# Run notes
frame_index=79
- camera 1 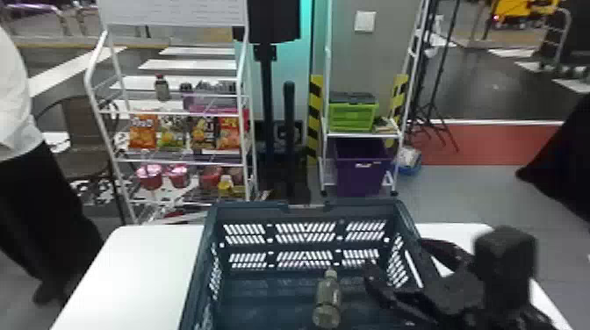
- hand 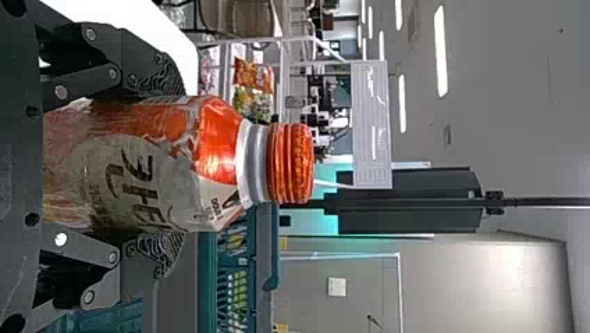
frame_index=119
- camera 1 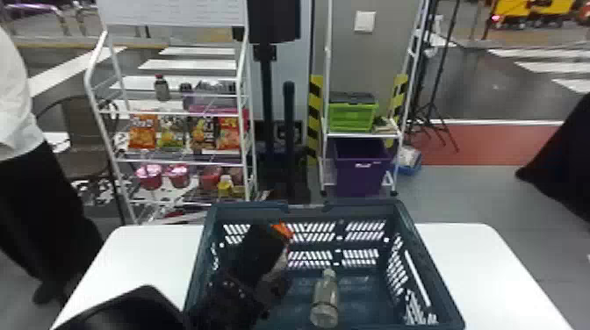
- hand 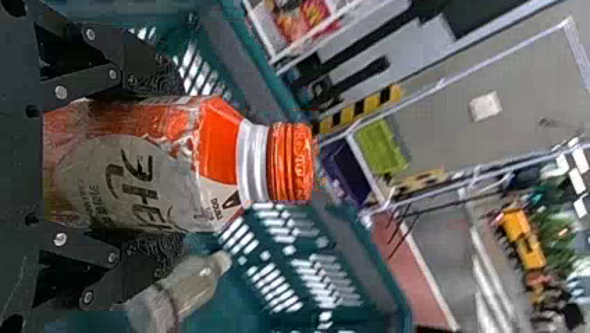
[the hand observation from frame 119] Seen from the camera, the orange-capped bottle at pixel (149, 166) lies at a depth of 0.13 metres.
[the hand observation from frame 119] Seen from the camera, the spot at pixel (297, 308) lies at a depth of 0.45 metres.
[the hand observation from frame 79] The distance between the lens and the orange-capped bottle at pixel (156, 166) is 0.13 metres.
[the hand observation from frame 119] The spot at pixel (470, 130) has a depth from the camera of 1.82 metres.
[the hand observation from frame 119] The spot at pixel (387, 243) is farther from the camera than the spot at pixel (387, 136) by 0.83 metres.
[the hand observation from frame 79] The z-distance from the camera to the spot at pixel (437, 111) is 4.30 metres.
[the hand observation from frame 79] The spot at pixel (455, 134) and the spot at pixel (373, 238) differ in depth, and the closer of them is the spot at pixel (373, 238).
